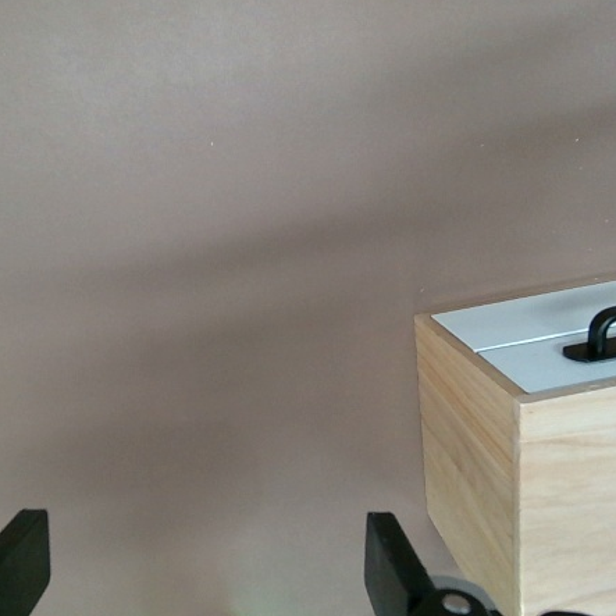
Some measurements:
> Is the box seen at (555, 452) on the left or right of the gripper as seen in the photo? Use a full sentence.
With the gripper as reference, the box seen at (555, 452) sits to the right.
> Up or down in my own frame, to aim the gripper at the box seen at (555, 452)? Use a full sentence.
For pointing at the box seen at (555, 452), the required vertical shift in the gripper frame is down.
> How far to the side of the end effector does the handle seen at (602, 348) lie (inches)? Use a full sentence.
Seen from the wrist camera, the handle seen at (602, 348) is offset from the fingertips by 11.1 in right.
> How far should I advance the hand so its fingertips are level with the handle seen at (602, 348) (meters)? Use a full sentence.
To be level with the handle seen at (602, 348), the gripper must still advance 0.242 m.
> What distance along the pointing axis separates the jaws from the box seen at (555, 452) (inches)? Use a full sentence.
Ignoring sideways offset, the box seen at (555, 452) is ahead of the fingertips along the gripper's axis by 8.1 in.
